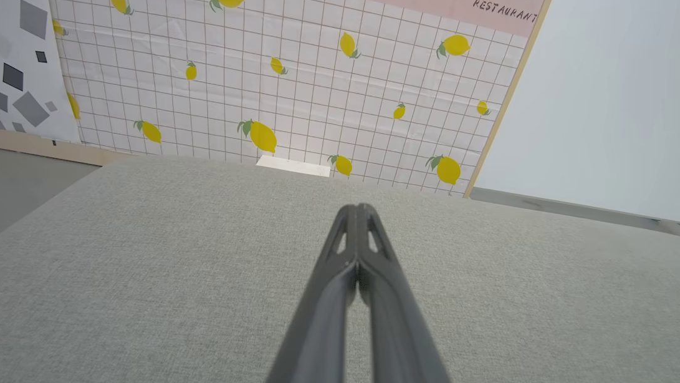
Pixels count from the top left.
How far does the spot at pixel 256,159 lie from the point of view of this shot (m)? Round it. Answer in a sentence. The camera depth at the spot at pixel 256,159 is 0.96 m.
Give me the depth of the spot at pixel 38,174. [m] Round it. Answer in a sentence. The distance between the lens and the spot at pixel 38,174 is 0.93 m.
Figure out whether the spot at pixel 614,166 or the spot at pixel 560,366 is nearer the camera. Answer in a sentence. Weighing the spot at pixel 560,366 against the spot at pixel 614,166 for camera distance, the nearer is the spot at pixel 560,366.
